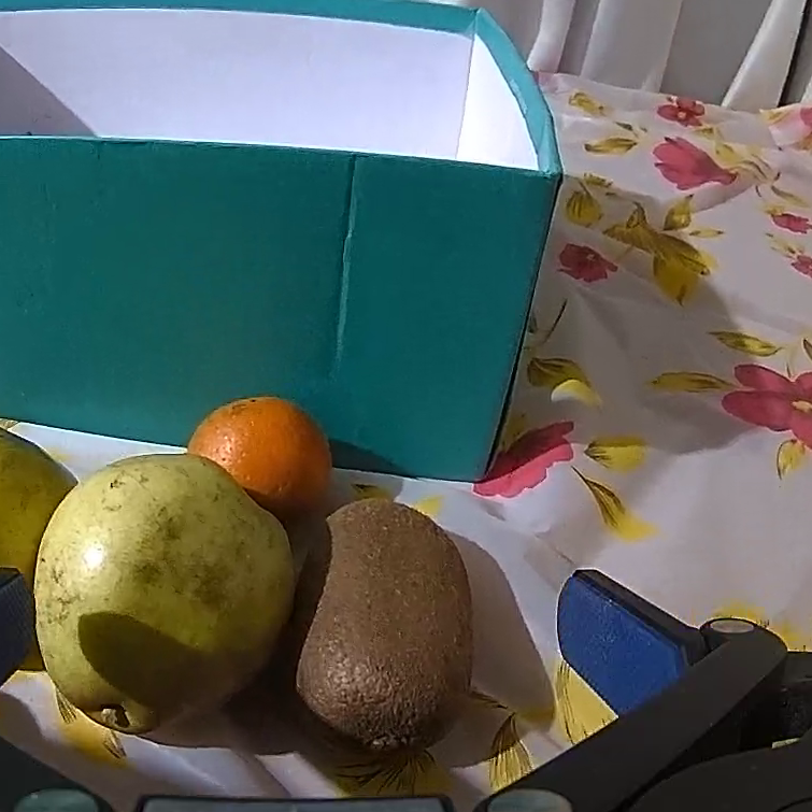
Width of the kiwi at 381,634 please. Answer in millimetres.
roughly 43 mm
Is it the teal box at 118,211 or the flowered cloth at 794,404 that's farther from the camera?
the flowered cloth
